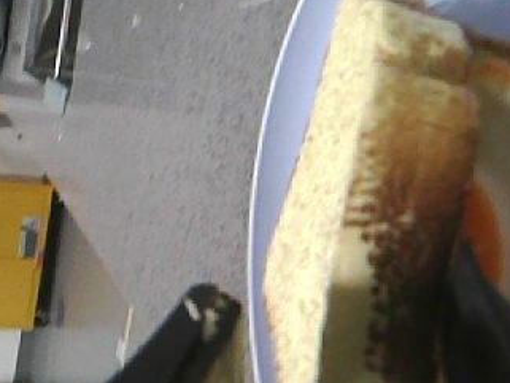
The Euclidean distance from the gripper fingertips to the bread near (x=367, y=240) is 20 millimetres.
